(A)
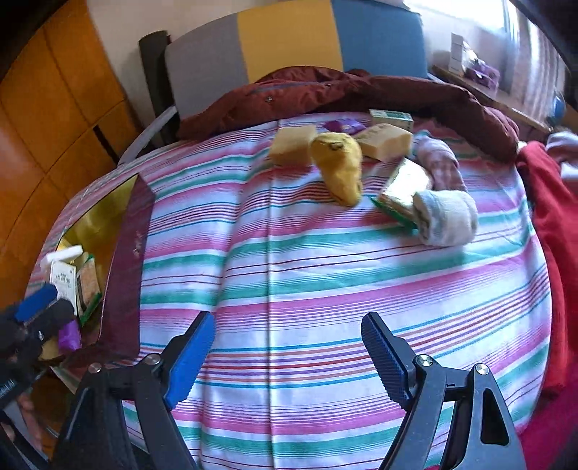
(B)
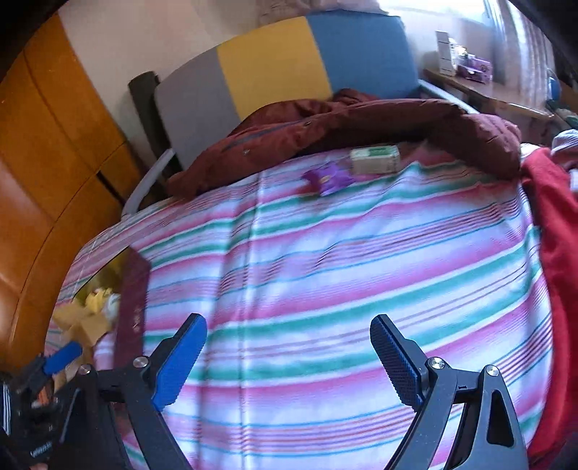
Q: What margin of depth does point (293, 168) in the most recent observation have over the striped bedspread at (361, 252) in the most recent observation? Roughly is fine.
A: approximately 131 mm
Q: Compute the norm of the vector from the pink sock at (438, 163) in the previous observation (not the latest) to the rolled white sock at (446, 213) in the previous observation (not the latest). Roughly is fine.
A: approximately 106 mm
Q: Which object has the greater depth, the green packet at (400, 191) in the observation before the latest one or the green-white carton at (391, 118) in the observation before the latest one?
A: the green-white carton
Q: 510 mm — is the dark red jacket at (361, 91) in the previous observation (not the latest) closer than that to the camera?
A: yes
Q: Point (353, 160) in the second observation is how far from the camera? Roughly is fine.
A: approximately 289 mm
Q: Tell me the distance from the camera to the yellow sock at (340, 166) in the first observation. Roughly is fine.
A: approximately 199 mm
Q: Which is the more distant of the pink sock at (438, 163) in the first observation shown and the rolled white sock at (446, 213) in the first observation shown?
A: the pink sock
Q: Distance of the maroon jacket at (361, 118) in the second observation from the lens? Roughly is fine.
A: approximately 304 mm
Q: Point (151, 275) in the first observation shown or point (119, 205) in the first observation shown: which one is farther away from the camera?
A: point (119, 205) in the first observation shown
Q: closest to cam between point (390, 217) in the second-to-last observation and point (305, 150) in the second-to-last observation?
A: point (390, 217) in the second-to-last observation
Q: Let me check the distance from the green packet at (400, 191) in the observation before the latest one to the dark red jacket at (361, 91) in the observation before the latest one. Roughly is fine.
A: approximately 259 mm
